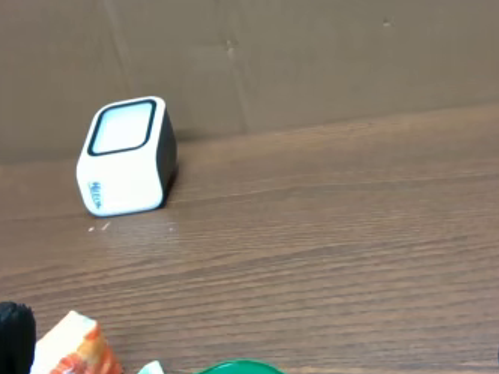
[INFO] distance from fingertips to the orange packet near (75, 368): 9.7 in
